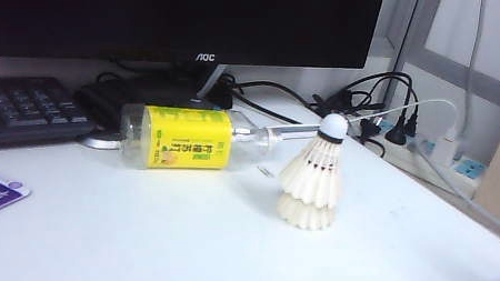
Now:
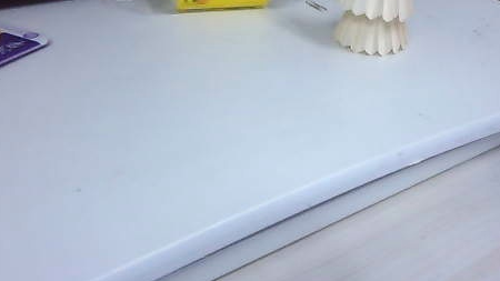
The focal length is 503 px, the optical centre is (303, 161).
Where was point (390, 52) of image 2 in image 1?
[319, 228]
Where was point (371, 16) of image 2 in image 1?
[306, 201]
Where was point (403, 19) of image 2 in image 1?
[332, 206]
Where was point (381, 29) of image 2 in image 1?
[314, 210]
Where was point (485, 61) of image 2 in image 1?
[394, 245]
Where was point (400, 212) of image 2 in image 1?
out of view
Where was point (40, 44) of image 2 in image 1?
[22, 196]
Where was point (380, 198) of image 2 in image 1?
out of view
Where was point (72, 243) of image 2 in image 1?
out of view
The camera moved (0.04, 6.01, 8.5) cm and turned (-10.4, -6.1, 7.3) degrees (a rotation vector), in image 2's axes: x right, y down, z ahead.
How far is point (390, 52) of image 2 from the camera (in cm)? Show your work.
In image 1: (319, 228)
Lens distortion: small
Without the rotation = (319, 228) rotated by (10.4, 6.1, -7.3) degrees = (375, 131)
Shift in y = 131 - 52 = 79 px
Pixels from centre = 131 - 161 = -30 px
Depth = (focal length * move down - pixels from centre * move ahead) / shift = (503 * 6.01 - (-30) * 8.5) / 79 = (3023.03 - (-255)) / 79 = 3278.03 / 79 = 41.5 cm
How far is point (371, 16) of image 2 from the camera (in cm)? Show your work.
In image 1: (306, 201)
Lens distortion: small
Without the rotation = (306, 201) rotated by (10.4, 6.1, -7.3) degrees = (359, 105)
Shift in y = 105 - 16 = 89 px
Pixels from centre = 105 - 161 = -56 px
Depth = (focal length * move down - pixels from centre * move ahead) / shift = (503 * 6.01 - (-56) * 8.5) / 89 = (3023.03 - (-476)) / 89 = 3499.03 / 89 = 39.3 cm
